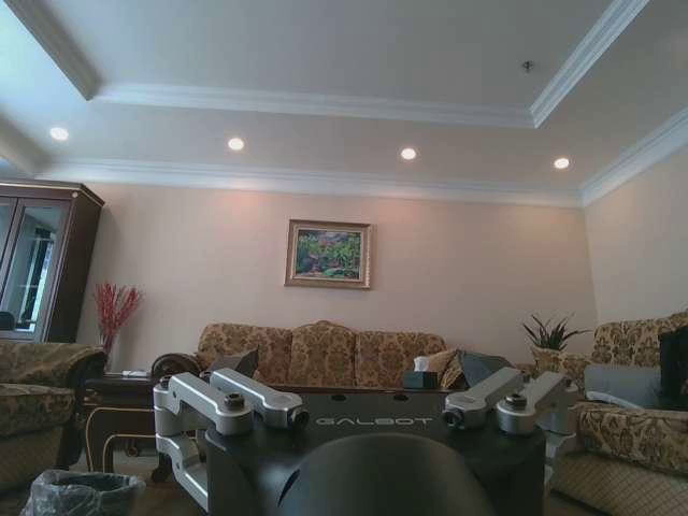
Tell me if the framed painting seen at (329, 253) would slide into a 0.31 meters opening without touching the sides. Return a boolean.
false
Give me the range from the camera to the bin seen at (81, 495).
Around 98.9 centimeters.
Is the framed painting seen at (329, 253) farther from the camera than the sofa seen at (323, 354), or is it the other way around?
The framed painting is the more distant one.
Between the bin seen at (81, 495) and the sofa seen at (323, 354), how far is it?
About 249.8 centimeters, straight-line.
